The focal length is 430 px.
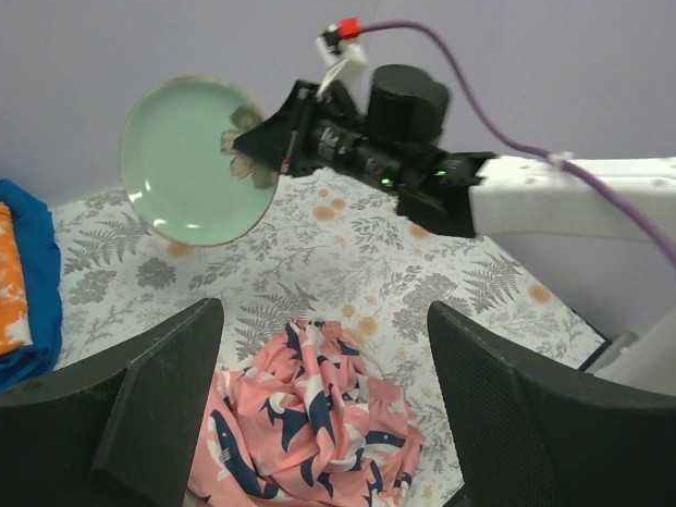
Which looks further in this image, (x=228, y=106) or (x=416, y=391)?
(x=416, y=391)

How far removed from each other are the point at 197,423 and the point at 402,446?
0.46 m

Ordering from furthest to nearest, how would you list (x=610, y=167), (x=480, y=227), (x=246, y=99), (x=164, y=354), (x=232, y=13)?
(x=232, y=13), (x=246, y=99), (x=480, y=227), (x=610, y=167), (x=164, y=354)

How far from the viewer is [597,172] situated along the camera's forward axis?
329mm

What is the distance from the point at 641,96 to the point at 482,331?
2.136ft

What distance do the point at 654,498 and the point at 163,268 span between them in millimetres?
683

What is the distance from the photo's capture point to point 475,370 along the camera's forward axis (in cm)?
10.2

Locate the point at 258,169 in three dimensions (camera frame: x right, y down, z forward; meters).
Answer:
(-0.095, -0.101, 0.510)

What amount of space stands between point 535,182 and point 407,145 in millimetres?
115

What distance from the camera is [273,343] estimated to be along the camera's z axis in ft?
1.90

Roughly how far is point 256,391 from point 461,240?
1.625 ft

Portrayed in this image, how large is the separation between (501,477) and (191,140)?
0.51 metres

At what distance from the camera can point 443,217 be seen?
39.8 cm

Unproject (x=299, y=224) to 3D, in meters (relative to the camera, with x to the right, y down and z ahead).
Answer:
(-0.069, -0.052, 0.767)

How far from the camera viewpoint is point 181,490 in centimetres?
10.9

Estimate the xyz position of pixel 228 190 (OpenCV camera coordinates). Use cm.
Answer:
(-13.5, -7.7, 52.3)

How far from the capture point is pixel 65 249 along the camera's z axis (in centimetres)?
65.0

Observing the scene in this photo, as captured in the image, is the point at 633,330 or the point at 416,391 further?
the point at 633,330

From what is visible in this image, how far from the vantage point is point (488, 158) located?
40.1cm

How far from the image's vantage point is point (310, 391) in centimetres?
46.1

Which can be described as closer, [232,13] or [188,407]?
[188,407]

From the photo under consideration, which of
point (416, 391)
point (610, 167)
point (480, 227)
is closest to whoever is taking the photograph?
point (610, 167)

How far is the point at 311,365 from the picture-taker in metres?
0.49
